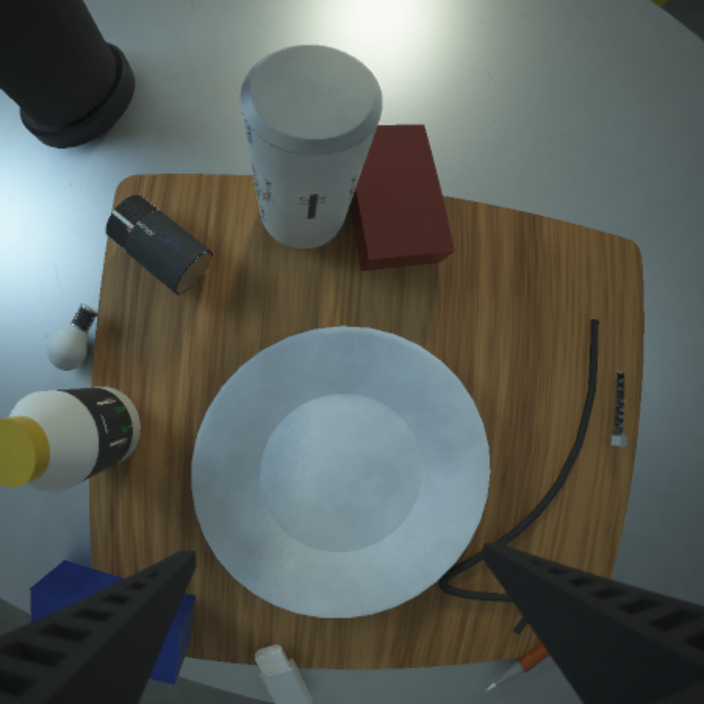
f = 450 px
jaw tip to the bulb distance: 0.214 metres
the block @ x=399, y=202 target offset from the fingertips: Right 0.045 metres, up 0.152 metres and forward 0.131 metres
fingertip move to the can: Left 0.009 metres, up 0.132 metres and forward 0.025 metres
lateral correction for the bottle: Left
